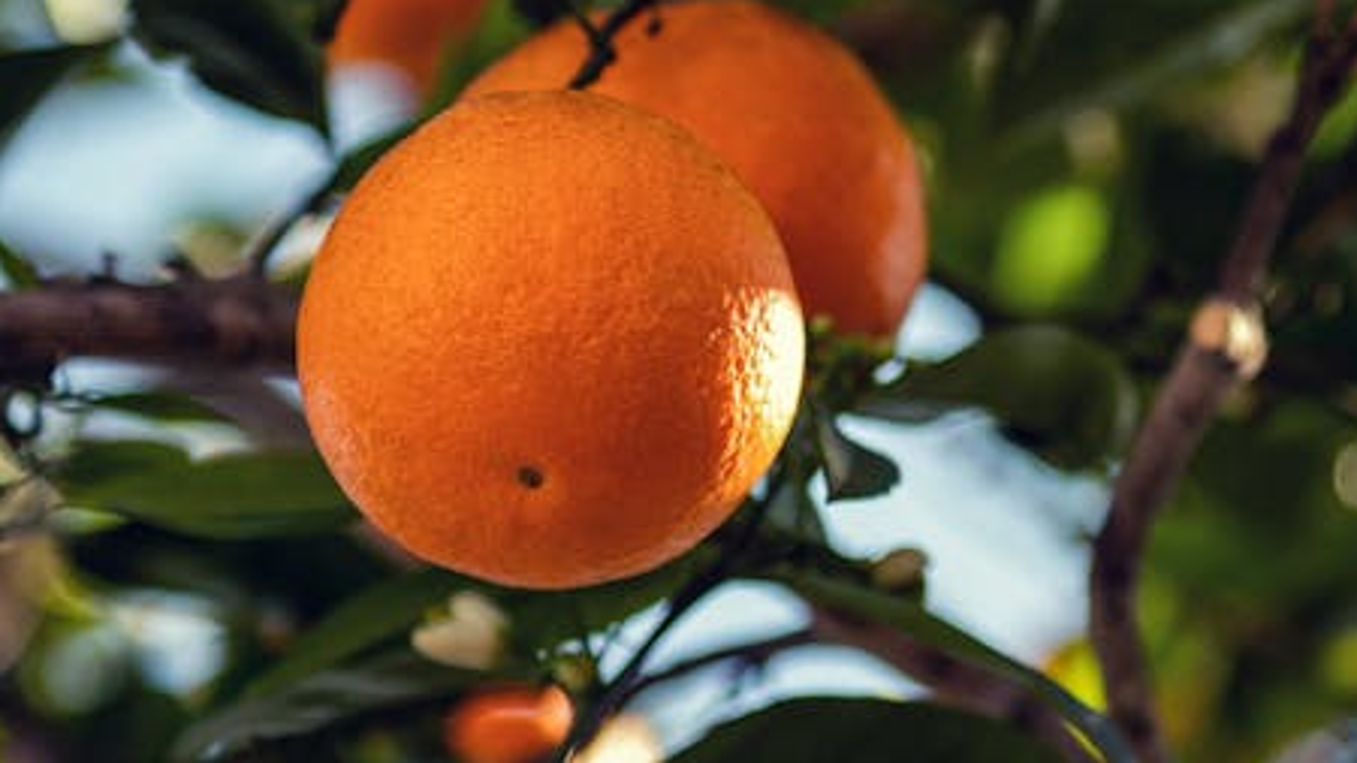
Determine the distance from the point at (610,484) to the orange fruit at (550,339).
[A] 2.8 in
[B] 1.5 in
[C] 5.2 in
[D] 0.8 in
[D]
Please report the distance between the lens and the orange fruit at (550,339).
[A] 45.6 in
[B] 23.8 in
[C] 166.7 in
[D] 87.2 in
[B]
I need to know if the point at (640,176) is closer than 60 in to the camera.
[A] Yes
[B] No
[A]
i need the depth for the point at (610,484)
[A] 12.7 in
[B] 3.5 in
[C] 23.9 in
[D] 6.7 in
[C]
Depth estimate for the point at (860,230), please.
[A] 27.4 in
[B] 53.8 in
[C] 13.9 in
[A]
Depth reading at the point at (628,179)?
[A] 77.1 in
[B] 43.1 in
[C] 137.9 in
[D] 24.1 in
[D]
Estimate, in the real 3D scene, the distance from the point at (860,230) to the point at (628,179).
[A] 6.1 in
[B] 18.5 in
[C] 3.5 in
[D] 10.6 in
[C]
